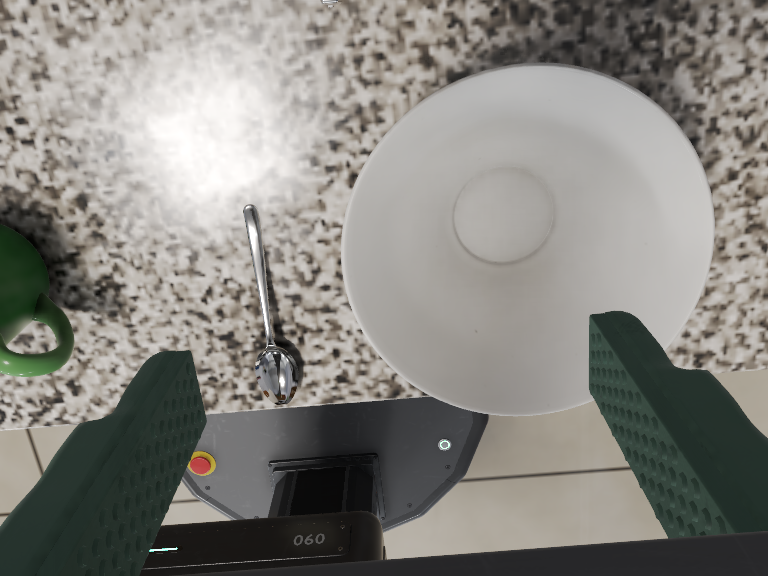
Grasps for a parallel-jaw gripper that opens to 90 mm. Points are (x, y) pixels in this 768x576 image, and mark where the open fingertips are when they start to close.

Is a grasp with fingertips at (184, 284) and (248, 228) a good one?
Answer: No

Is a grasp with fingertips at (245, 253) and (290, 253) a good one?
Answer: No

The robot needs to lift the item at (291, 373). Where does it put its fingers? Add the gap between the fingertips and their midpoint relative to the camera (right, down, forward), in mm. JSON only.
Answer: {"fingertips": [[250, 322], [293, 323]], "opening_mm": 29, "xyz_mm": [-74, 23, 461]}

